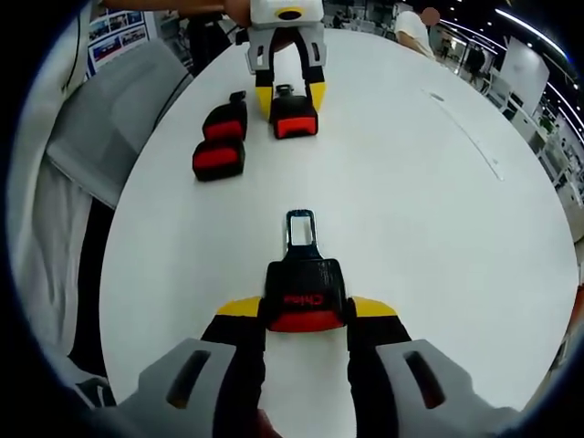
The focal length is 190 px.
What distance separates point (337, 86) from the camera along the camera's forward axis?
0.311 metres

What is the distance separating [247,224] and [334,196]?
0.081 meters

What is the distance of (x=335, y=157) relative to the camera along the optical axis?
0.656 feet

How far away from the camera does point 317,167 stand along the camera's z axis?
0.192 m

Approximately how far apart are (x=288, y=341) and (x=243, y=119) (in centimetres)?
22.7

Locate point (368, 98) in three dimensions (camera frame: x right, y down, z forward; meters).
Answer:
(0.128, -0.220, 0.287)

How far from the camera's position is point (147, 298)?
0.123 metres

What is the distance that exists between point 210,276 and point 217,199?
7.4cm

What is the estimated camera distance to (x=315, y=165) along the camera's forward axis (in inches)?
7.63

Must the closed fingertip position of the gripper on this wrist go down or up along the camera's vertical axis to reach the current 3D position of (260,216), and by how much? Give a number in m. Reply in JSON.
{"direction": "up", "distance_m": 0.063}

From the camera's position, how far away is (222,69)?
416 mm

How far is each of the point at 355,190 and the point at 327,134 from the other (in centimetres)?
9.0

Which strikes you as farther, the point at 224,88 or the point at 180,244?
the point at 224,88

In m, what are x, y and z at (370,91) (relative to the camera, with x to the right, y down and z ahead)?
(0.143, -0.252, 0.306)

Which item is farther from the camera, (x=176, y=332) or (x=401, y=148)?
(x=401, y=148)

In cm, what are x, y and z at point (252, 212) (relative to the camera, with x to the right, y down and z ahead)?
(-4.0, -0.6, 16.7)

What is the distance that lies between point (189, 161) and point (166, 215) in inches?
3.04

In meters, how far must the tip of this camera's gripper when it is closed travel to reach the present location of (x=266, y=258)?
0.046

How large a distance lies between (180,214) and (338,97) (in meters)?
0.301

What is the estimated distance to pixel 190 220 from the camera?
6.42 inches

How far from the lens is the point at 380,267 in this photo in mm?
139

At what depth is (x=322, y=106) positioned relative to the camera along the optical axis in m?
0.261

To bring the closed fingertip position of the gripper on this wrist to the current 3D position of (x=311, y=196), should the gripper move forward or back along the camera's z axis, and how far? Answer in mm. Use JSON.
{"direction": "forward", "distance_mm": 48}

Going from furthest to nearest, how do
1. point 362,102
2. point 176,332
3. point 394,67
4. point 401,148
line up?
point 394,67 > point 362,102 > point 401,148 > point 176,332

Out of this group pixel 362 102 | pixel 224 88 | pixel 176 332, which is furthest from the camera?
pixel 224 88

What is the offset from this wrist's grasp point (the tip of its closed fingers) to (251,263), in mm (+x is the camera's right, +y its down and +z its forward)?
(-40, -28, 18)

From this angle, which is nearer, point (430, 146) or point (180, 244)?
point (180, 244)
